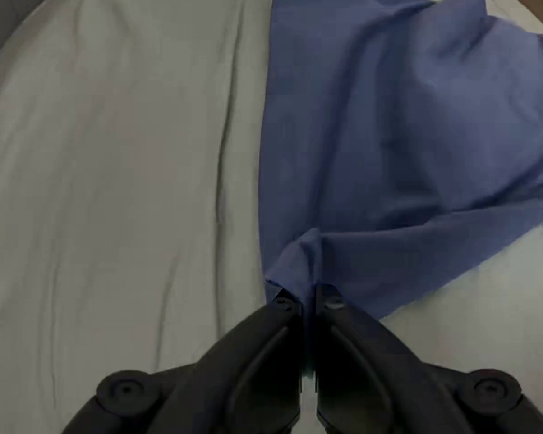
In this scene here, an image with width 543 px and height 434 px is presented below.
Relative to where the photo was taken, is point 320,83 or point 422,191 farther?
point 320,83

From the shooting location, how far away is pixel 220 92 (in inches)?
6.33

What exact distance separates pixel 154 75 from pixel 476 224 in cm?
25.2

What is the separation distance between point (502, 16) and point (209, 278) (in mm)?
626

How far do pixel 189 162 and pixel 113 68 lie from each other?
138 mm

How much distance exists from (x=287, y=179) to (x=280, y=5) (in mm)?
185

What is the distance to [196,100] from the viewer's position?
0.523ft

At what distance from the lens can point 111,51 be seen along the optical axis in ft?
0.61

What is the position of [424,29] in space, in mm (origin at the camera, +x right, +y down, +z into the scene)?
(136, -170, 161)

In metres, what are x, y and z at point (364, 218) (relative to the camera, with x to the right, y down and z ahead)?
(0.051, 0.001, 0.136)

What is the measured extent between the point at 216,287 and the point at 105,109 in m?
0.16

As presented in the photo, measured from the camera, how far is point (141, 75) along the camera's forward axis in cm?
17.1

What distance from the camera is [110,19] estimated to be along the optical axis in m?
0.21

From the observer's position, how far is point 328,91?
155 millimetres

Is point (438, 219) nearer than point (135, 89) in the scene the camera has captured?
Yes

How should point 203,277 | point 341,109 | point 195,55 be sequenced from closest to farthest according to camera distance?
point 203,277 < point 341,109 < point 195,55

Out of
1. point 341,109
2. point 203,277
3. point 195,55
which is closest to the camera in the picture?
point 203,277

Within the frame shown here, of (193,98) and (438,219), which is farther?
(193,98)

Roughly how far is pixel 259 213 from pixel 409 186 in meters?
0.09

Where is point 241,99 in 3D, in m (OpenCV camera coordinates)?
(-0.022, -0.077, 0.159)

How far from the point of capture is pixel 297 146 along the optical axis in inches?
5.77

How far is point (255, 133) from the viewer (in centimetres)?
15.1

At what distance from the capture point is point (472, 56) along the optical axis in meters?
0.16
